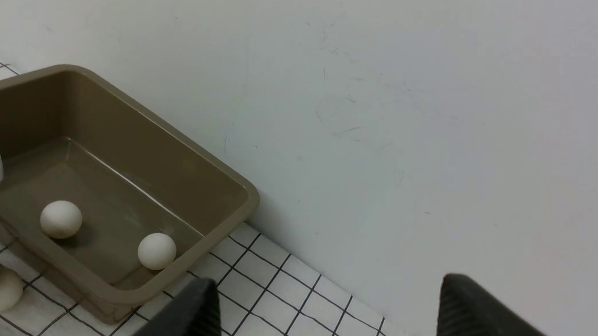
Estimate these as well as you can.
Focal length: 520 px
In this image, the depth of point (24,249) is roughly 52 cm.
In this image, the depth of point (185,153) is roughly 63 cm.
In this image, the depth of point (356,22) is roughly 51 cm.
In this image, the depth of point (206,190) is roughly 63 cm.
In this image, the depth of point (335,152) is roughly 59 cm.
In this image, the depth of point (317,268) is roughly 68 cm.
